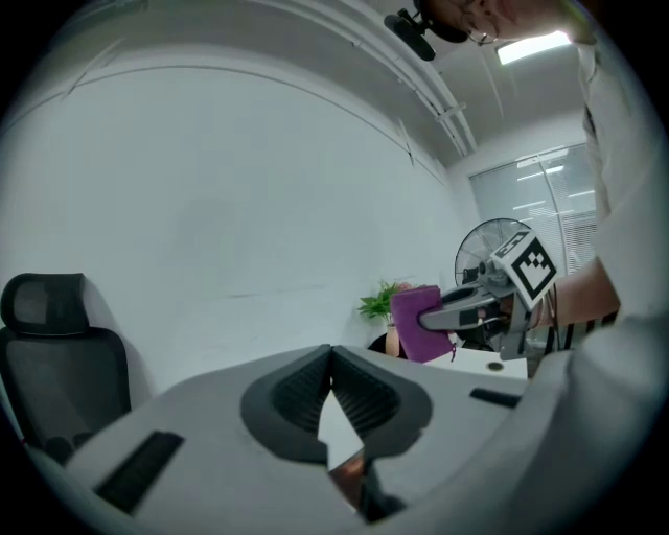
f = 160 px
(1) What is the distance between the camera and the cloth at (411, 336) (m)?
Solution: Depth: 0.196 m.
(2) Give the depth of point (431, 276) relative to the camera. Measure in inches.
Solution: Around 43.7 in.
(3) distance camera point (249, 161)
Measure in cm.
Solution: It's roughly 45.4 cm from the lens.
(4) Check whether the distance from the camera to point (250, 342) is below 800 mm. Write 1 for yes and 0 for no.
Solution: 1
